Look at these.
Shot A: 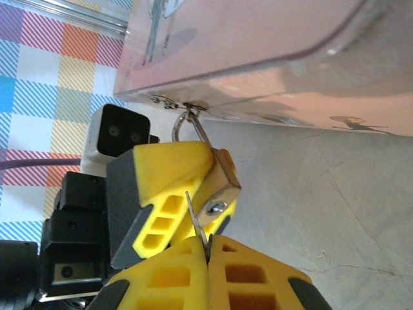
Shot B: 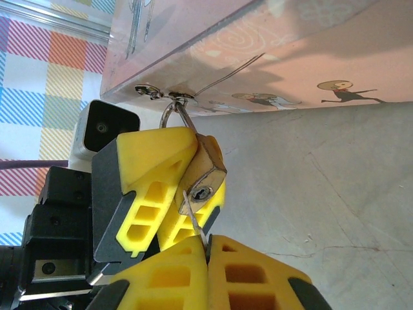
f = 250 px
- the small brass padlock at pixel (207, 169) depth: 10.8 cm
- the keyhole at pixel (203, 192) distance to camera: 11.5 cm
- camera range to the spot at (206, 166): 10.9 cm
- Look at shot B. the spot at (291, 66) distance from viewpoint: 8.4 cm
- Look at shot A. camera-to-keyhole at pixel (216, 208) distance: 12.1 cm
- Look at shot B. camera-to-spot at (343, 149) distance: 13.2 cm
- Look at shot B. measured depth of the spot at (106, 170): 12.4 cm
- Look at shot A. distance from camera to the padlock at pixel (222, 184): 11.3 cm
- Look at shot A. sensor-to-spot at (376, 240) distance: 12.5 cm
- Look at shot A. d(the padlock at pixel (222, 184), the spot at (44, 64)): 73.0 cm
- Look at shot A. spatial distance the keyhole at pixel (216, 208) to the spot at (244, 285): 6.1 cm
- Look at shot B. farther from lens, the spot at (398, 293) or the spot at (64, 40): the spot at (64, 40)
